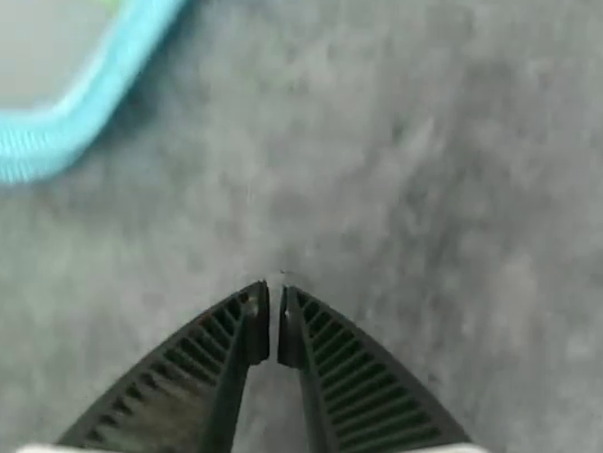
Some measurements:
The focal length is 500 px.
Determine whether point <392, 92> or point <429, 414> is closer to the camera.

point <429, 414>

